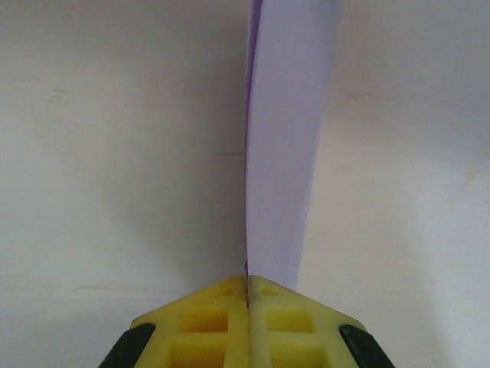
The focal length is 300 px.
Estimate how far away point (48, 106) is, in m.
0.128
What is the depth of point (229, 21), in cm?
14.6
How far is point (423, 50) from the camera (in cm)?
18.0
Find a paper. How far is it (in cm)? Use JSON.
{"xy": [292, 55], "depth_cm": 15.8}
